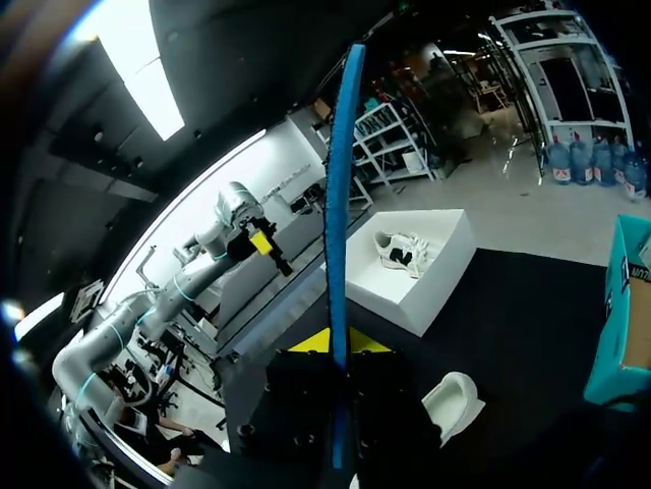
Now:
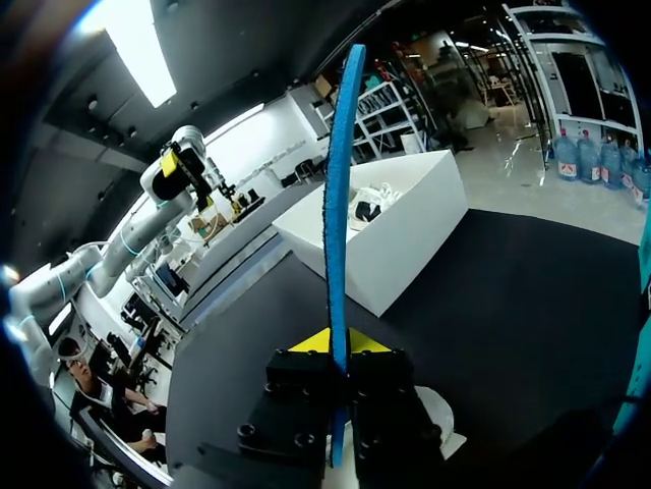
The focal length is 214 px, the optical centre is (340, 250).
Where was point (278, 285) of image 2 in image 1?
[327, 317]
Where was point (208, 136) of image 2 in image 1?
[213, 165]
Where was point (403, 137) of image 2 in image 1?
[404, 155]
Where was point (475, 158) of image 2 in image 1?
[475, 170]
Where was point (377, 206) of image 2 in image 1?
[409, 252]
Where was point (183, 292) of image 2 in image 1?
[204, 319]
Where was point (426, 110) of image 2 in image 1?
[424, 126]
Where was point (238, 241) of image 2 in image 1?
[264, 273]
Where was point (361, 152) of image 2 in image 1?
[364, 171]
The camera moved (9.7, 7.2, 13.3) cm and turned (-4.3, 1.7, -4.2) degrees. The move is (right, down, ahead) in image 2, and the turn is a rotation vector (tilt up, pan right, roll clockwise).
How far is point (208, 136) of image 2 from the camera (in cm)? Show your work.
Match in image 1: (213, 165)
Lens distortion: too large to triangulate
Estimated depth ≈ 324.7 cm
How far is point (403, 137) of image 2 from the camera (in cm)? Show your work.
Match in image 1: (404, 155)
Lens distortion: too large to triangulate
Estimated depth ≈ 282.9 cm
